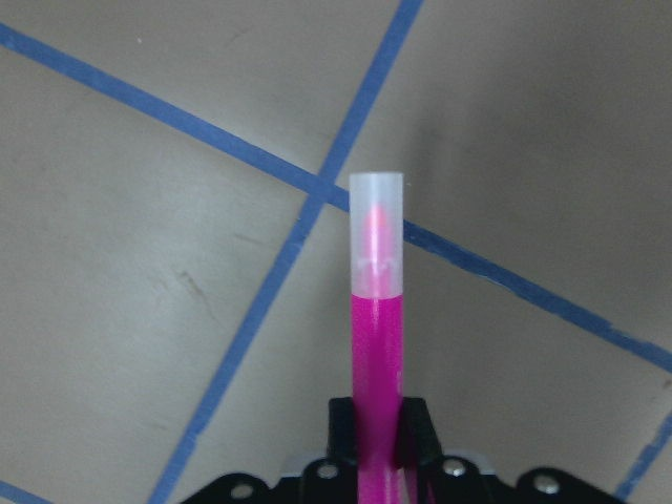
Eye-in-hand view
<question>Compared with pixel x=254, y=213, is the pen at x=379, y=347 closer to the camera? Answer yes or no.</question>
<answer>yes</answer>
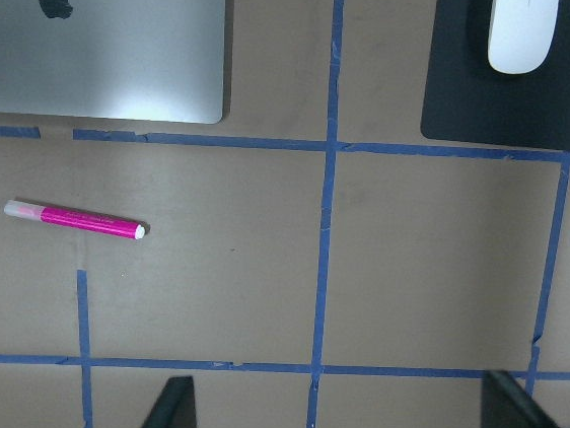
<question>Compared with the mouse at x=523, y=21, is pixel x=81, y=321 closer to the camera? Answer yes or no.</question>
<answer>no</answer>
